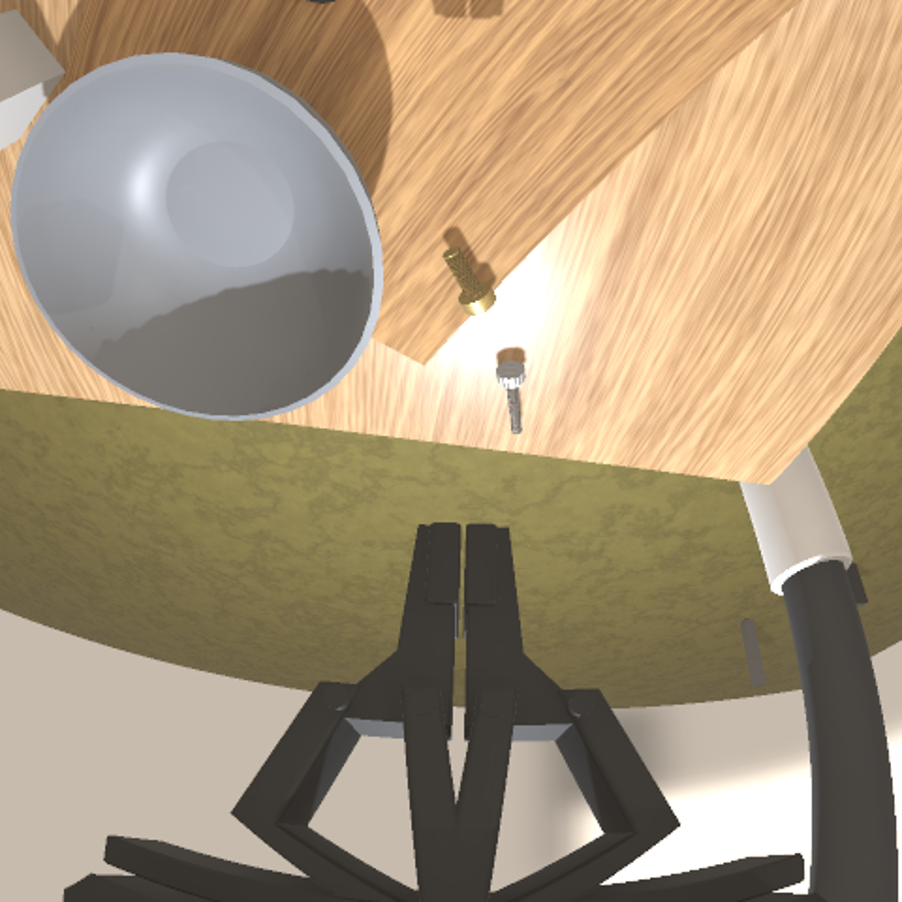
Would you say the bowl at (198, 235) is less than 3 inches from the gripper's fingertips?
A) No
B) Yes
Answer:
A
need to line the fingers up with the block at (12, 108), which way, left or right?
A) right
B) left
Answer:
B
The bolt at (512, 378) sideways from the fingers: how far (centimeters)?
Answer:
2.0 centimeters to the right
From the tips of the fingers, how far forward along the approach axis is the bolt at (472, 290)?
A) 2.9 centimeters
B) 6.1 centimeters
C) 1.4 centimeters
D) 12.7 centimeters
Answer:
D
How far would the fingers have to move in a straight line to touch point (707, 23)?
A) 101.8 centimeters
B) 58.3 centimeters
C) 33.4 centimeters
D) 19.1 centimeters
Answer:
D
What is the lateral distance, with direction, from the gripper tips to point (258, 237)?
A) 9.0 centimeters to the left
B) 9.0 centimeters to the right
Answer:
A
